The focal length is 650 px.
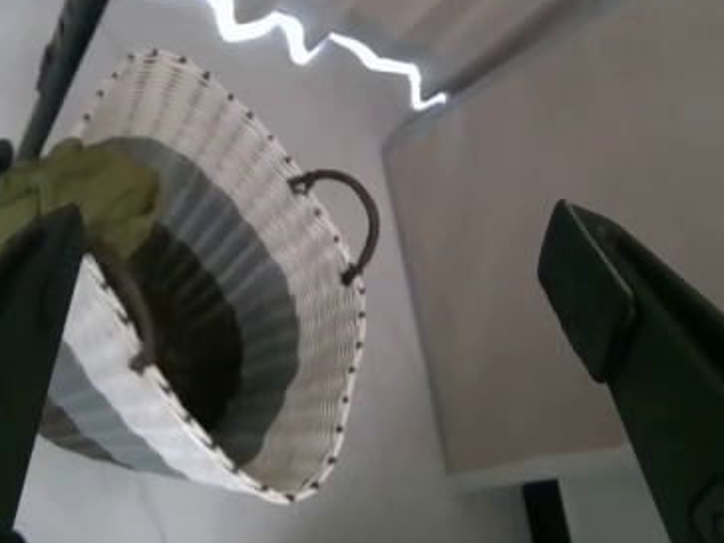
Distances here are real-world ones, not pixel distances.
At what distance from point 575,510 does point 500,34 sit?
1094mm

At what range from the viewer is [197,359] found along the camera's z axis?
1039 mm

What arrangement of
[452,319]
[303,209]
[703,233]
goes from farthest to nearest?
[452,319] > [703,233] > [303,209]

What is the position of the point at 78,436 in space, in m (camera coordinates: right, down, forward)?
(-0.385, 0.225, 0.833)

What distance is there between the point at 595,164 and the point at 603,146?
0.04 metres

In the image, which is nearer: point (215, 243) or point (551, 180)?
point (215, 243)

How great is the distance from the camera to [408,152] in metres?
1.62

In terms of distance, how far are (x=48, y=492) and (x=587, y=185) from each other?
1.08m

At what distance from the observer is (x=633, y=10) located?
1.25 meters

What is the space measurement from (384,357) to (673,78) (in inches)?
30.05

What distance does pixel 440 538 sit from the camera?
4.487 ft

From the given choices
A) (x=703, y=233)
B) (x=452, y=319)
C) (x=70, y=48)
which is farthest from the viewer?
(x=452, y=319)

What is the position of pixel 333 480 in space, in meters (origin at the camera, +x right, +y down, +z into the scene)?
(-0.061, 0.399, 1.253)

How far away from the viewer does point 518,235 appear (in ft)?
4.52

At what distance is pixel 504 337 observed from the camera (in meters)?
1.38

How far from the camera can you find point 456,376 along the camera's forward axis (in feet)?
4.76

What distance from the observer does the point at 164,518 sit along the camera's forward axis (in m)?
1.02

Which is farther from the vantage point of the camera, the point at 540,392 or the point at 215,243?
the point at 540,392

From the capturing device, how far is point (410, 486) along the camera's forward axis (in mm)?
1364

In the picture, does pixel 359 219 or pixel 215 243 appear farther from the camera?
pixel 359 219

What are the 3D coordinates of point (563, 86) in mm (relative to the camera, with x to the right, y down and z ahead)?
(396, -372, 1340)

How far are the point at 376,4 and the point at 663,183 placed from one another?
29.99 inches

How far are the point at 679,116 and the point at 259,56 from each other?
2.897 feet
